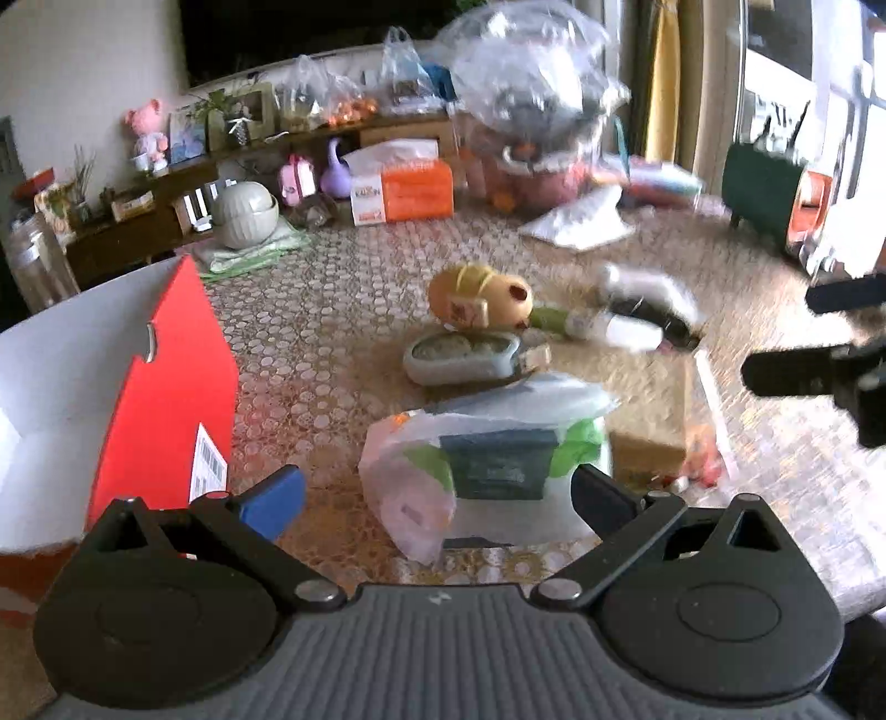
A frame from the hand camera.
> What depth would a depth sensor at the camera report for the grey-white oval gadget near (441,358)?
27.2 cm.
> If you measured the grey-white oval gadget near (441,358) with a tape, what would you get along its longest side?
7.6 cm.
